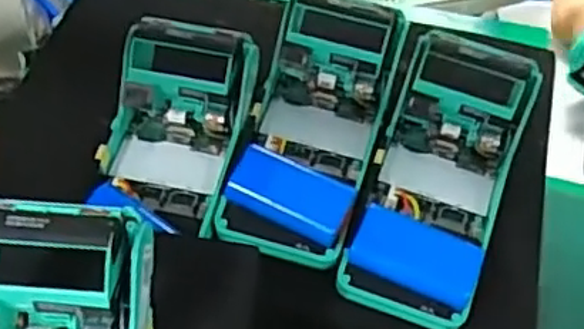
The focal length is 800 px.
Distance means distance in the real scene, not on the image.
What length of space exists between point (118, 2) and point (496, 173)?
0.279m

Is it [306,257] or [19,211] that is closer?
[19,211]

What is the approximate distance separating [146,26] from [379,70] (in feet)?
0.463

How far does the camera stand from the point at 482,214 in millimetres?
468

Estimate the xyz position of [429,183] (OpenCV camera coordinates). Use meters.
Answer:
(0.082, 0.011, 0.480)

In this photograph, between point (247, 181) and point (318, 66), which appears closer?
point (247, 181)

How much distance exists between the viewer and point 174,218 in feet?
1.451

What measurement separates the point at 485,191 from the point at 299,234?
0.121 meters

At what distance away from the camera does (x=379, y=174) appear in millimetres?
478

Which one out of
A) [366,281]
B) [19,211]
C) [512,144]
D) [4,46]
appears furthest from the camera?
[4,46]

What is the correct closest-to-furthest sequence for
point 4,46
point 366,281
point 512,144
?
point 366,281, point 512,144, point 4,46

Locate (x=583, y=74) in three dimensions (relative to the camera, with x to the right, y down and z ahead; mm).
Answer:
(249, -76, 688)

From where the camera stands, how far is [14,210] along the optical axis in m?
0.307

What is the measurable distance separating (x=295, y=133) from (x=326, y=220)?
0.269 feet

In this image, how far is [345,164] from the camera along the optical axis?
1.580ft

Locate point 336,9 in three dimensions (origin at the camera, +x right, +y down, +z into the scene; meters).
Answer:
(0.027, -0.095, 0.493)

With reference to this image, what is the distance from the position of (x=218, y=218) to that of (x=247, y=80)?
0.282 feet

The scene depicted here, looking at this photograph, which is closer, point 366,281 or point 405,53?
point 366,281

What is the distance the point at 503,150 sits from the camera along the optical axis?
0.478 meters

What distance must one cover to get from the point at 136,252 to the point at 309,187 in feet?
0.472

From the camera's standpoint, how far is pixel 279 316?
1.409 ft

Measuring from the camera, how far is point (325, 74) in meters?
0.501

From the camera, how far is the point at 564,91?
28.85 inches
